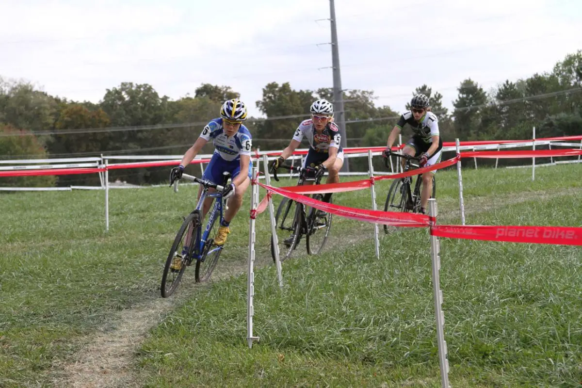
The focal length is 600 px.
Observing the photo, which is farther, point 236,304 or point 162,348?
point 236,304

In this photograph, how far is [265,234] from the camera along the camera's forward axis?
11.0 metres

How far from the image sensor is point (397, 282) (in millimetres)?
6105

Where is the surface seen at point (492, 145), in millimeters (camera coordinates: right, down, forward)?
(7415, -1776, 22188)

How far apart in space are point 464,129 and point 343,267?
6171 cm

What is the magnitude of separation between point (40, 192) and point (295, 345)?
19.3 m

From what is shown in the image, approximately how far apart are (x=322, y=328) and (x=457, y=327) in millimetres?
1095

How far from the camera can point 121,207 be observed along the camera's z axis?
50.7 feet

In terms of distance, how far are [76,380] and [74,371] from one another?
0.17 metres

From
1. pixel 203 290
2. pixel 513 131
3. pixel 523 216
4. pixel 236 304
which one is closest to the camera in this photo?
pixel 236 304

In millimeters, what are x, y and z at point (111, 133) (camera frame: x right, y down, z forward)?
(-18046, -6129, 60719)

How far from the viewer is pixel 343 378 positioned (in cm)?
429

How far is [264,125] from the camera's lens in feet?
213

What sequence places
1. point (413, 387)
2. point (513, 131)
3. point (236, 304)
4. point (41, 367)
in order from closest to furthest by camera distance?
point (413, 387)
point (41, 367)
point (236, 304)
point (513, 131)

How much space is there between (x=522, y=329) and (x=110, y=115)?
6260 cm

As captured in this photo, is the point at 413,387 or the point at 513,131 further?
the point at 513,131

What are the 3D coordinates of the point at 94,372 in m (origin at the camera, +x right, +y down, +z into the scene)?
(-1.56, 1.41, 4.78)

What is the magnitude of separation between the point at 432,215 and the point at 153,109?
62612 mm

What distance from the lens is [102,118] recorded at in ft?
198

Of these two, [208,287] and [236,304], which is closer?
[236,304]

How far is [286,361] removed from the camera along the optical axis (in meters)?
4.62

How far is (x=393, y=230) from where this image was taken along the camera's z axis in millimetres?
10422

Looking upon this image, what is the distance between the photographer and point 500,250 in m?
7.14
